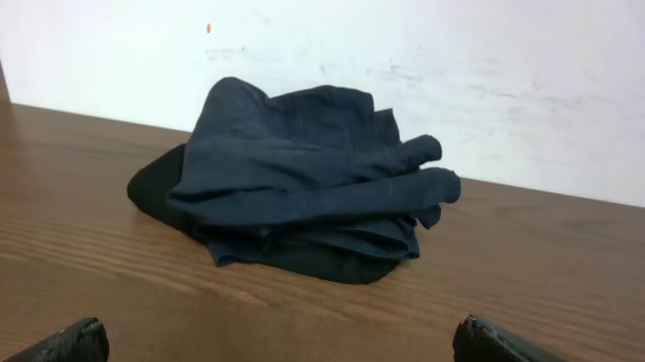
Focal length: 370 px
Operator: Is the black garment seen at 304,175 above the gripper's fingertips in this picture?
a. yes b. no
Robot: a.
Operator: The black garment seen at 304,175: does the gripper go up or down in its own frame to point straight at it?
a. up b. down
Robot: b.
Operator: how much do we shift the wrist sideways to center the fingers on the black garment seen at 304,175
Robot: Right by 1.9 cm
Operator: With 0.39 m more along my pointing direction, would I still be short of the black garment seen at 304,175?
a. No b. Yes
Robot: a.
